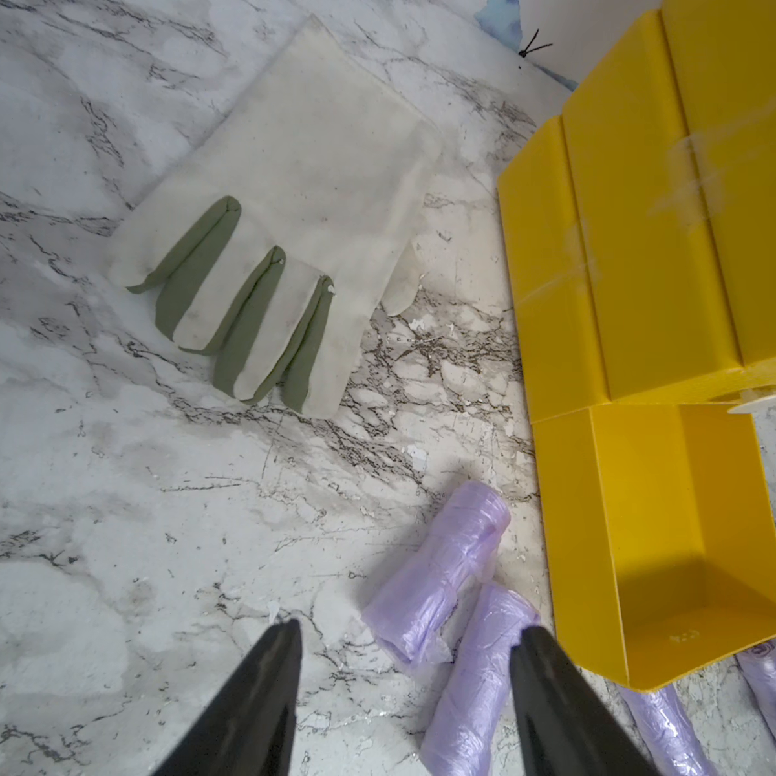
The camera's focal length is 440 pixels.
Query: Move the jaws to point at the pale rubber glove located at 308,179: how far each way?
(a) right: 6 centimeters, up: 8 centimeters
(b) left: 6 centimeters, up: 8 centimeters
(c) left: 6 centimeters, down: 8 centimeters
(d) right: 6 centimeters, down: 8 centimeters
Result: (b) left: 6 centimeters, up: 8 centimeters
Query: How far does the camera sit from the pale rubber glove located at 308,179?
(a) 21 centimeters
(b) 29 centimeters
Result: (b) 29 centimeters
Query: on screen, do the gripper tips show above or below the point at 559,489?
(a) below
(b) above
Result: (a) below
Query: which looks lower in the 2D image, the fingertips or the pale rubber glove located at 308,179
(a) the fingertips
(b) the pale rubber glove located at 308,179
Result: (a) the fingertips
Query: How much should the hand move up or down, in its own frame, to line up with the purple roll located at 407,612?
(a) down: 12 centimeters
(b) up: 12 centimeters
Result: (a) down: 12 centimeters
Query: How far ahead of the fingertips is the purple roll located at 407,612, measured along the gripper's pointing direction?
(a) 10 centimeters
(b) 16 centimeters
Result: (a) 10 centimeters
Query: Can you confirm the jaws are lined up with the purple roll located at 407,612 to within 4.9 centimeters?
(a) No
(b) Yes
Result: (a) No
